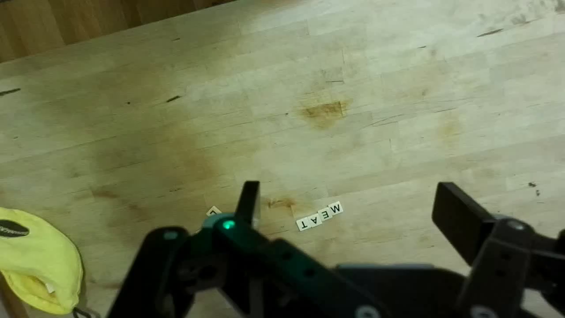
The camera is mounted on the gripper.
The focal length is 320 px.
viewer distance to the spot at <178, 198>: 51.1 centimetres
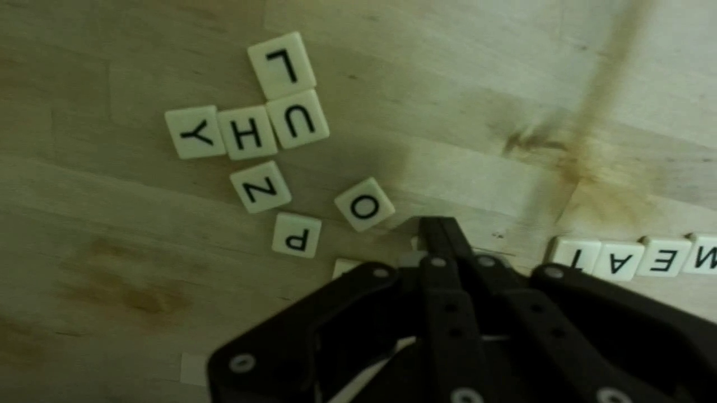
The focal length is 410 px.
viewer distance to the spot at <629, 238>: 17.5 centimetres
